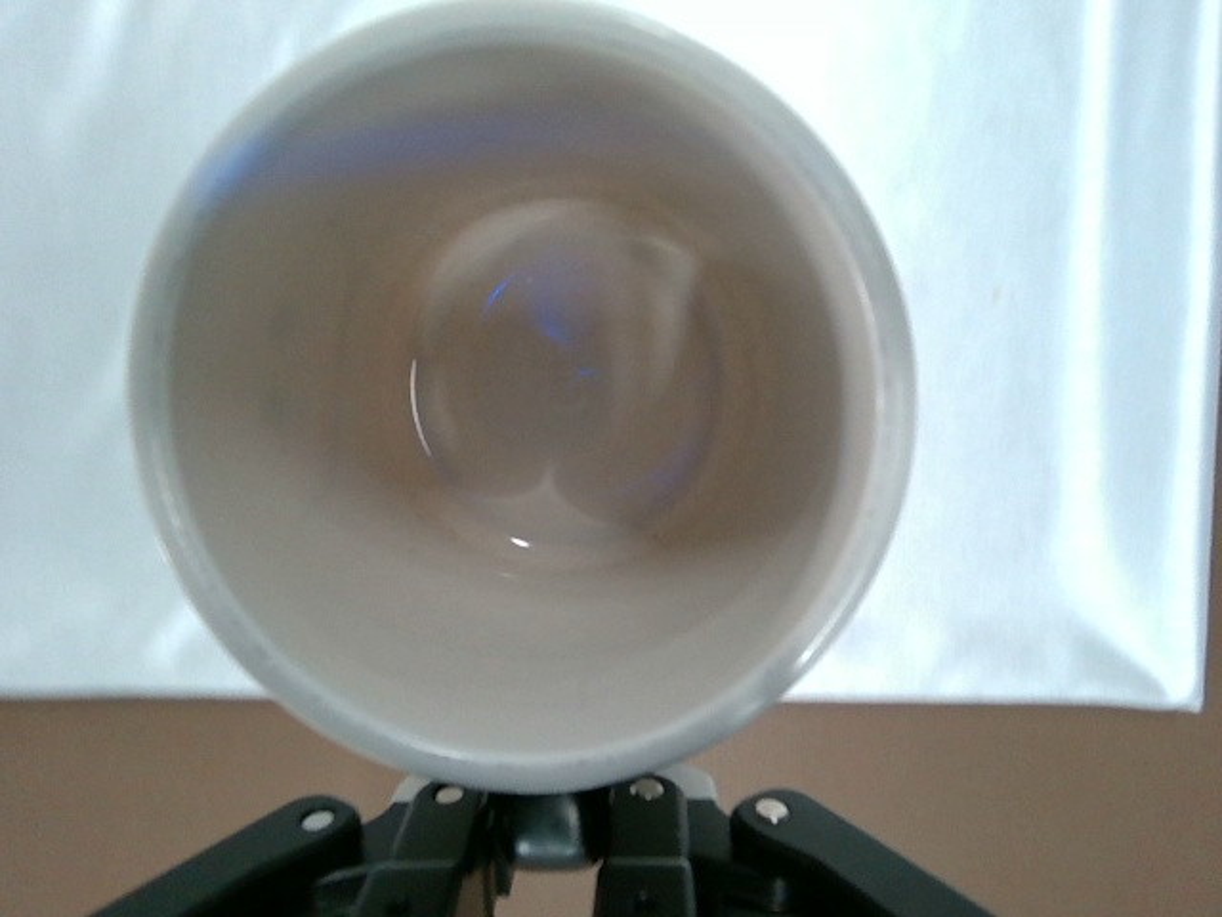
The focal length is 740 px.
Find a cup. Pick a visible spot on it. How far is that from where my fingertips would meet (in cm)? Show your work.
Where the fingertips would meet: pixel (566, 730), depth ≈ 16.4 cm
Cup: pixel (524, 386), depth ≈ 17.4 cm
Forward = object depth - fingertip depth = 17.4 - 16.4 = 1.0 cm
Right of the fingertips ≈ -1.1 cm
Down from the fingertips ≈ -7.7 cm
Total distance = √(forward² + right² + down²) = √(1.0² + (-1.1)² + (-7.7)²) = 7.8 cm
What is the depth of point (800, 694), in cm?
27.1
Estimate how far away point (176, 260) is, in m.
0.093
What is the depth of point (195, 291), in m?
0.096
